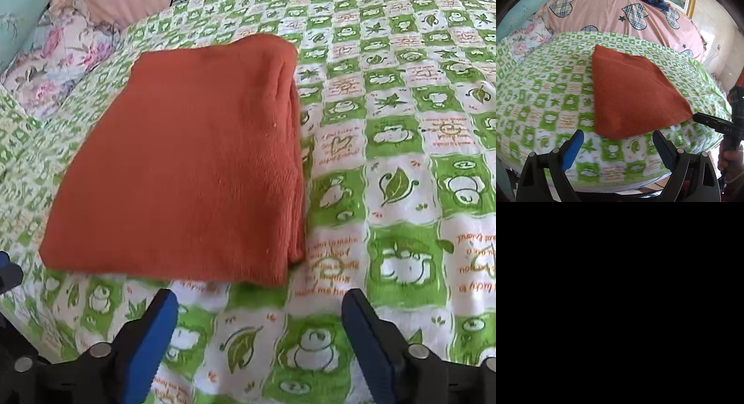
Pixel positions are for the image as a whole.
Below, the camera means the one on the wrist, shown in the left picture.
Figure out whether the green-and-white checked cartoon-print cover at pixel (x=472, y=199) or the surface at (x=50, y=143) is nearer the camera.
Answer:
green-and-white checked cartoon-print cover at pixel (x=472, y=199)
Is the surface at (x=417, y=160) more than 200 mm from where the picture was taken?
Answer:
no
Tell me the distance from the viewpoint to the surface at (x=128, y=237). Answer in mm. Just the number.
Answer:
179
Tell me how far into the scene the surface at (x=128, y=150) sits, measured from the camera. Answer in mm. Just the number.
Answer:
232
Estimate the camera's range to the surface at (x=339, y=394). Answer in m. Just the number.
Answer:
0.093
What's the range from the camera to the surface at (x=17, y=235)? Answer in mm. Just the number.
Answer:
295
